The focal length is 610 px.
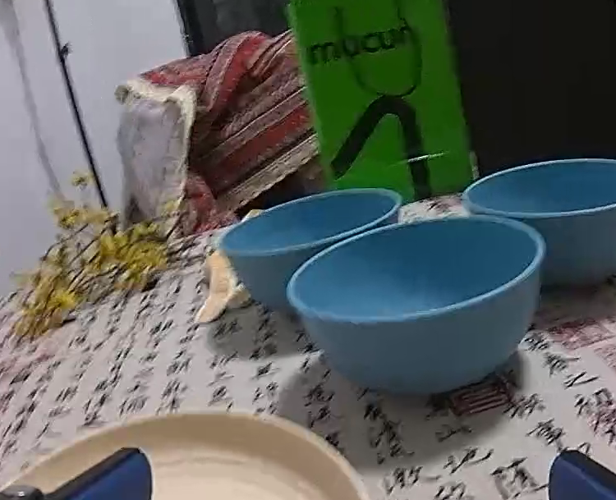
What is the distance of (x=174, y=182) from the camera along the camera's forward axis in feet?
3.693

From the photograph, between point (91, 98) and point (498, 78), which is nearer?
point (498, 78)

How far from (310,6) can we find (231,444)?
53.7cm

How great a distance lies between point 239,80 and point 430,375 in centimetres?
103.8

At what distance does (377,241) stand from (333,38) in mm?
350

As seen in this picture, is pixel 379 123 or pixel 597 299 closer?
pixel 597 299

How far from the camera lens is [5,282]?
162.4cm

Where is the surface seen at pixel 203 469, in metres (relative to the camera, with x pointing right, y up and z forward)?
(-0.053, -0.108, 0.287)

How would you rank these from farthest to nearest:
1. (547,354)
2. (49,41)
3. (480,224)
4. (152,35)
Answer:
1. (152,35)
2. (49,41)
3. (480,224)
4. (547,354)

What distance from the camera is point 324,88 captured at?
2.282 feet

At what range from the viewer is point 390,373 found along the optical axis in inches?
12.35

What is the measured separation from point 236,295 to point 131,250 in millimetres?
190

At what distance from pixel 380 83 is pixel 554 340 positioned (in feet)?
1.378

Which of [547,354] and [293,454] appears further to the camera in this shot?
[547,354]

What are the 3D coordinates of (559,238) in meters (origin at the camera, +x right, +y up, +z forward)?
(0.164, 0.010, 0.377)

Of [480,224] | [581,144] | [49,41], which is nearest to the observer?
[480,224]

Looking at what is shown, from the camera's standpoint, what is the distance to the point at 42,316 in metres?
0.661

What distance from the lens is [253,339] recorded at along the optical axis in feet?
1.581

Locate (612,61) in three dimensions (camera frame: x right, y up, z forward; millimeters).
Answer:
(325, 213, 585)

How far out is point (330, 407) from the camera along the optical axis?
36.3cm

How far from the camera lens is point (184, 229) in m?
1.142

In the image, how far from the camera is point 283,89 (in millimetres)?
1255

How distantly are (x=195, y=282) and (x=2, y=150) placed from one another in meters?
1.445
